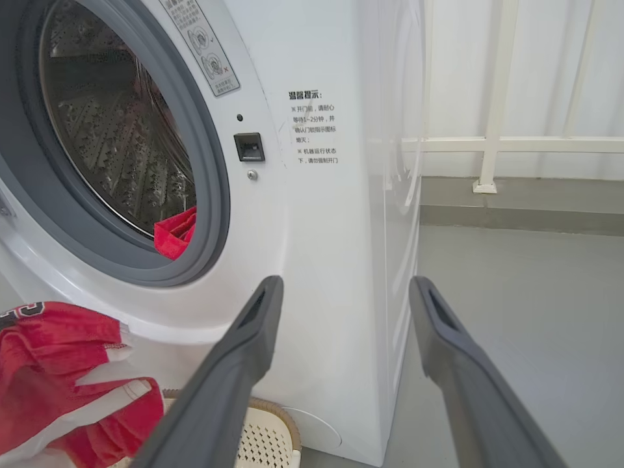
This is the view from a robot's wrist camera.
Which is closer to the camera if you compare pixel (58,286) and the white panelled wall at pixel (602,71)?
pixel (58,286)
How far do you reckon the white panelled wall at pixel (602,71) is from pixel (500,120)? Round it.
Just about 0.30m.
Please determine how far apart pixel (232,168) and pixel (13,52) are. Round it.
Around 0.32m.
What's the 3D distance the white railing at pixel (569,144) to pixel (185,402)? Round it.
Around 1.25m.
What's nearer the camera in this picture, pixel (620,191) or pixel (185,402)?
Pixel (185,402), it seems.
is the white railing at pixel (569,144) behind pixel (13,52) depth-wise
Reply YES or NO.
YES
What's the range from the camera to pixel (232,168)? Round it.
Estimated at 0.28m.
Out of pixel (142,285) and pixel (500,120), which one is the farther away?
It's pixel (500,120).
